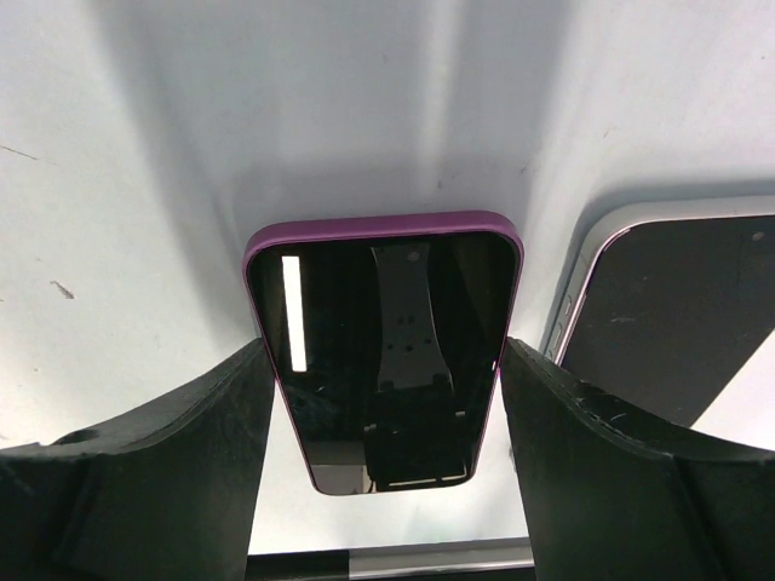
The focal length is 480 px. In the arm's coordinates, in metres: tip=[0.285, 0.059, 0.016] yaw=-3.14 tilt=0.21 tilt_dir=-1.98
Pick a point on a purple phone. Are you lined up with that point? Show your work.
Purple phone: at (383, 314)
Spot straight below the gripper: (389, 347)
Error right in the picture ≈ -0.002 m
Error up in the picture ≈ 0.018 m
Picture right, in the arm's axes = (cos(yaw), sin(yaw)) = (cos(-3.14), sin(-3.14)) = (-1.000, -0.002)
Picture up, in the arm's axes = (-sin(yaw), cos(yaw)) = (0.002, -1.000)
Move = error right × picture right + error up × picture up = -0.002 × (-1.000, -0.002) + 0.018 × (0.002, -1.000) = (0.002, -0.018) m
Target = tip + move = (0.285, 0.059) + (0.002, -0.018) = (0.287, 0.041) m
Distance to move = √(0.002² + (-0.018)²) = 0.018 m
Lined up (within 0.02 m)? 0.018 < 0.02, so yes
